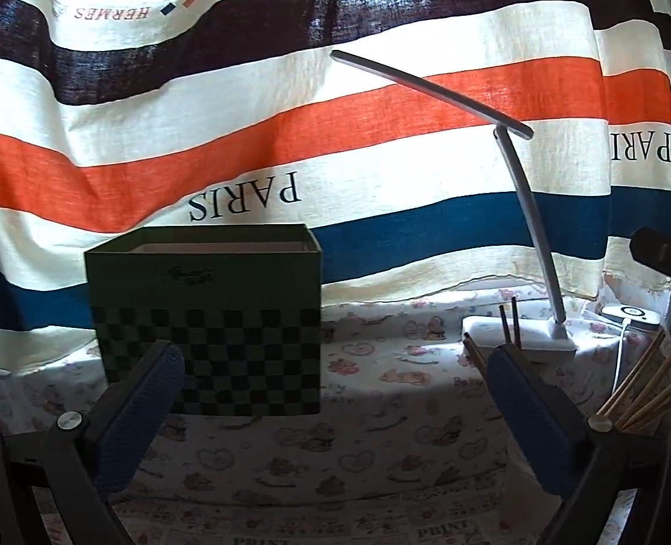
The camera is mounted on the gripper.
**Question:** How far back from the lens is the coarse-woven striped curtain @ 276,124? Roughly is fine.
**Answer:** 36 cm, roughly.

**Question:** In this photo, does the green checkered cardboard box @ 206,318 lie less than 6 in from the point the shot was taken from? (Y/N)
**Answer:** N

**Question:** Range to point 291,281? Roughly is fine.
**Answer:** About 24 cm from the camera.

